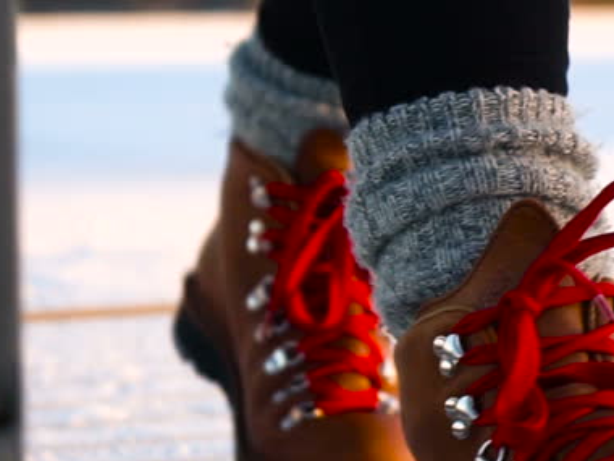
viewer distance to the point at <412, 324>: 1.35 metres
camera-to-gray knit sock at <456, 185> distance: 1.33 metres
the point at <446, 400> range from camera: 1.31 metres
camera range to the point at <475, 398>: 1.30 metres
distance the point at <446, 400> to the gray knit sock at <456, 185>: 0.10 metres
